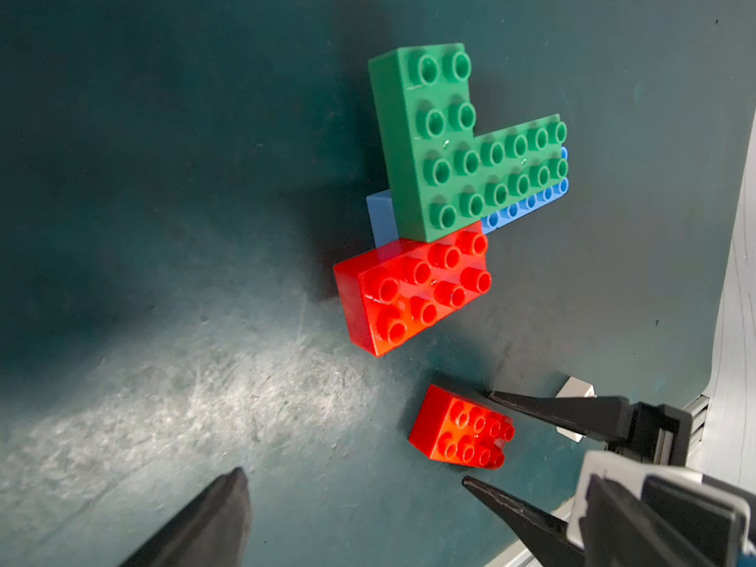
> The red brick located at x=408, y=292, left or right of the fingertips, and how much? Tell me briefly.
Something like 4 mm left.
> tcp to the red brick located at x=408, y=292 along the approach axis, how far
Tell me briefly.
Close to 65 mm.
> For pointing straight at the red brick located at x=408, y=292, is the needed shift up or down in the camera frame? Answer in a sentence.
Move the hand up.
